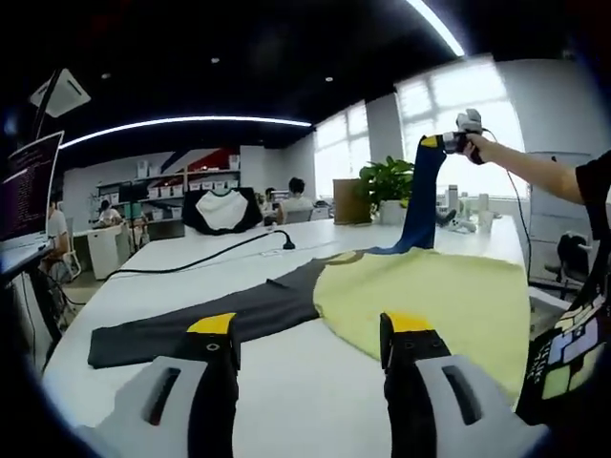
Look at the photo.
camera to the spot at pixel [324, 124] distance pls
(in cm) Return JSON.
Answer: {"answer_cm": 408}
camera to the spot at pixel [225, 150] distance pls
(in cm) Return JSON.
Answer: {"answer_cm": 483}
camera to the spot at pixel [463, 346] distance pls
(in cm) Return JSON.
Answer: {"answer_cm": 13}
camera to the spot at pixel [187, 230] distance pls
(in cm) Return JSON.
Answer: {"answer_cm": 94}
